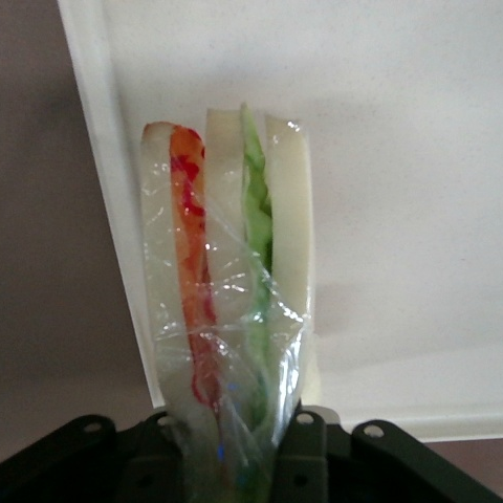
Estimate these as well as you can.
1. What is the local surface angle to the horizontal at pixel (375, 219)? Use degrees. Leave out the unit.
1
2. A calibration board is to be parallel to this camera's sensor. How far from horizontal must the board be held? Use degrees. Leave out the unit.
28
